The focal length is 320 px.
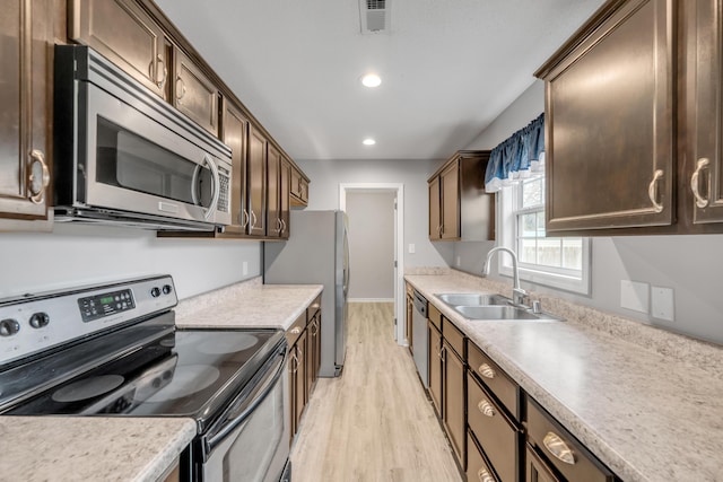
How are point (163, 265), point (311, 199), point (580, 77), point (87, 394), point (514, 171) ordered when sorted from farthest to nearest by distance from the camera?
1. point (311, 199)
2. point (514, 171)
3. point (163, 265)
4. point (580, 77)
5. point (87, 394)

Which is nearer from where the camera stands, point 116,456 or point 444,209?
point 116,456

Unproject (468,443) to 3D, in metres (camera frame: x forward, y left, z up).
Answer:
(1.64, -0.54, -1.03)

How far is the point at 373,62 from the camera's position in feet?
6.48

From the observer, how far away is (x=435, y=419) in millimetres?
2412

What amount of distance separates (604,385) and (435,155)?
3500 millimetres

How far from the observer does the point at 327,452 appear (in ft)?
6.70

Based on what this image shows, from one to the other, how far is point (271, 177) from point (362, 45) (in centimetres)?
118

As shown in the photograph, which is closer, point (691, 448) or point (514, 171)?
point (691, 448)

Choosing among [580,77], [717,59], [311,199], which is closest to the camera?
[717,59]

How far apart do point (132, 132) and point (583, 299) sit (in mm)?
2095

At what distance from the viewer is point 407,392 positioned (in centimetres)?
284

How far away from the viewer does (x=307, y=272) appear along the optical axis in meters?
3.14

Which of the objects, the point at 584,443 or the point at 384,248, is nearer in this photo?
the point at 584,443

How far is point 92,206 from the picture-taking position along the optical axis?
0.81 metres

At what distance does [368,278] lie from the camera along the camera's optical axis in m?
6.95

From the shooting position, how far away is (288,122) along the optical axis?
3.00 metres

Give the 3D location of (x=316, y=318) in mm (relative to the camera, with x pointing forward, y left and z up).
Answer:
(2850, 394, -689)

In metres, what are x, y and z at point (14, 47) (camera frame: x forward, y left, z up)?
(0.67, 0.73, 0.40)

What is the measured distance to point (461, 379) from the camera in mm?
1747

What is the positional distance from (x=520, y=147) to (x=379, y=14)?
4.24 ft

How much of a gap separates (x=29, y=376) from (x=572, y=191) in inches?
72.3

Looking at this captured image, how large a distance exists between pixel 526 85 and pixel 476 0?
1047 millimetres
